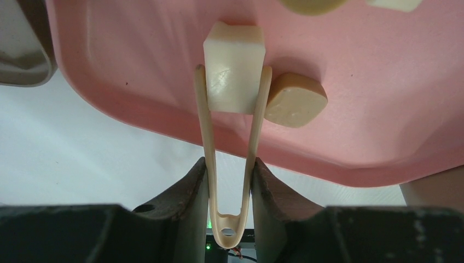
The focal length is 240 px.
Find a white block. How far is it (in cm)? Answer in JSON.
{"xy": [234, 49], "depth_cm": 8.3}
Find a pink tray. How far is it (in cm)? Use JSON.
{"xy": [382, 55], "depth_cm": 9.6}
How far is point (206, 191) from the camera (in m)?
0.113
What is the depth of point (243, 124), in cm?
14.0
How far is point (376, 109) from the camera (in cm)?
12.4
